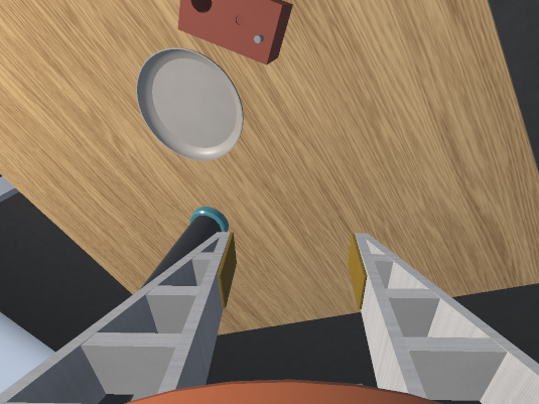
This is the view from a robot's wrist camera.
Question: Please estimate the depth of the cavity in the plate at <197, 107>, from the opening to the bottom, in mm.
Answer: 19

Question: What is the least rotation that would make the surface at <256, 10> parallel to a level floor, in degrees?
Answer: 0

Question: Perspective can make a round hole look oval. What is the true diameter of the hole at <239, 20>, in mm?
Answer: 12

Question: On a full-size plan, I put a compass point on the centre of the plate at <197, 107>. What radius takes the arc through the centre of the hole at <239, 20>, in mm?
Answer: 191

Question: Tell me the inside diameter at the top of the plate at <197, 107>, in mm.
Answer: 200

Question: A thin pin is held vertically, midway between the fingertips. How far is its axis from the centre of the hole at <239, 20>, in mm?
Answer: 154

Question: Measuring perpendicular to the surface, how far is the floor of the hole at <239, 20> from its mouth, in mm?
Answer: 3

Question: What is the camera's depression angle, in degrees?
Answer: 50

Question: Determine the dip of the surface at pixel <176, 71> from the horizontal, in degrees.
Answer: 0

